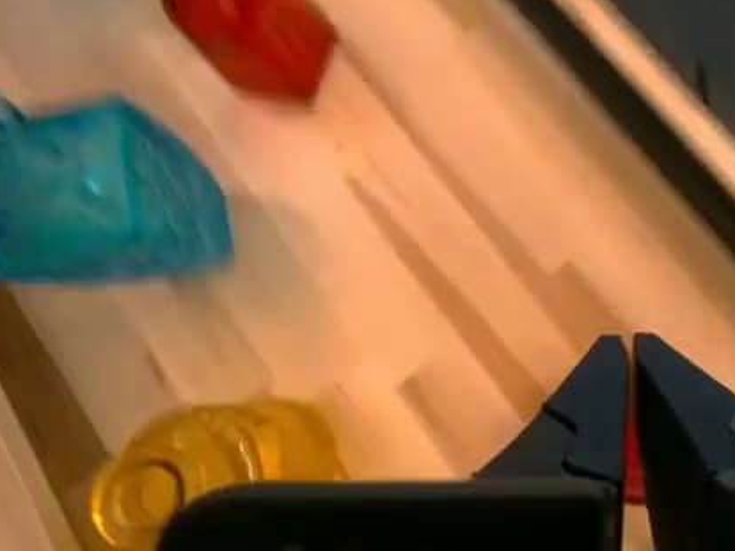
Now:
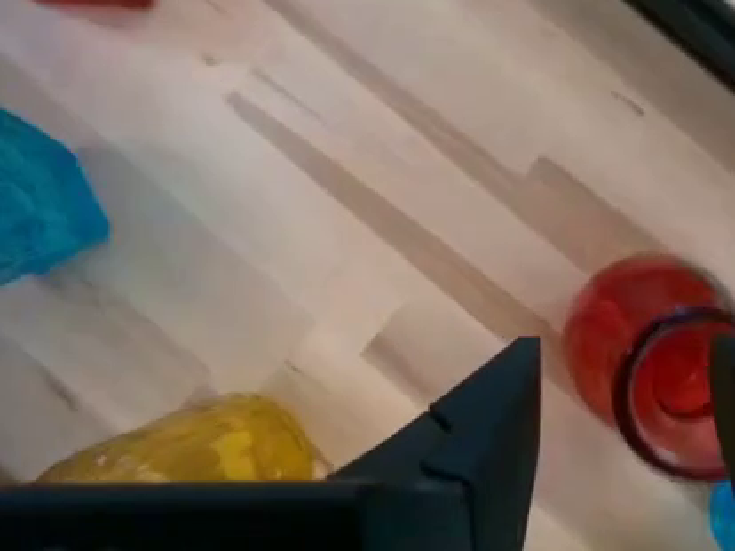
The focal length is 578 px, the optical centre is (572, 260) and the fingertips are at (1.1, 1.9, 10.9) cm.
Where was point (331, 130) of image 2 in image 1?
[414, 214]
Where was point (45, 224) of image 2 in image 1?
[204, 245]
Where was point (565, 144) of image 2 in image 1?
[587, 254]
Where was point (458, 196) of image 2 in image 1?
[498, 280]
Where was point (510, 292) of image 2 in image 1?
[522, 362]
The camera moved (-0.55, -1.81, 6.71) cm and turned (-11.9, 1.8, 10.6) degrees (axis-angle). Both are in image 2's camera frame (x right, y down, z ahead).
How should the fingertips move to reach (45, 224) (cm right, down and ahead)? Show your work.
Match in image 1: (204, 245)
Lens distortion: small
Corrected for the turn = (204, 245) rotated by (11.9, -1.8, -10.6) degrees = (165, 195)
Parallax in x = 165 - 45 = 120 px
Pixels from centre = 165 - 572 = -407 px
Depth = (focal length · move right - pixels from centre · move ahead) / parallax = (578 · (-0.55) - (-407) · 6.71) / 120 = (-317.9 - (-2730.97)) / 120 = 2413.07 / 120 = 20.1 cm
Right of the camera ≈ -18.6 cm
Down from the camera ≈ -1.2 cm
From the fingertips = (right, down, depth) - fingertips = (-18.6, -1.2, 20.1) - (1.1, 1.9, 10.9) = (-19.7, -3.1, 9.2) cm
Between the fingers? no
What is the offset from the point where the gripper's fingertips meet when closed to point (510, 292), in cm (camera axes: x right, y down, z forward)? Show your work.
Match in image 1: (522, 362)
Lens distortion: small
Corrected for the turn = (522, 362) rotated by (11.9, -1.8, -10.6) degrees = (513, 251)
Parallax in y = 251 - 292 = -41 px
Pixels from centre = 251 - 260 = -9 px
Depth = (focal length · move down - pixels from centre · move ahead) / parallax = (578 · (-1.81) - (-9) · 6.71) / (-41) = (-1046.18 - (-60.39)) / (-41) = -985.79 / (-41) = 24.0 cm
Right of the camera = (x - centre x) · depth / focal length = (510 - 572) · 24.0 / 578 = -2.6 cm
Down from the camera = (y - centre y) · depth / focal length = (292 - 260) · 24.0 / 578 = 1.3 cm
From the fingertips = (right, down, depth) - fingertips = (-2.6, 1.3, 24.0) - (1.1, 1.9, 10.9) = (-3.7, -0.6, 13.1) cm
Between the fingers? no
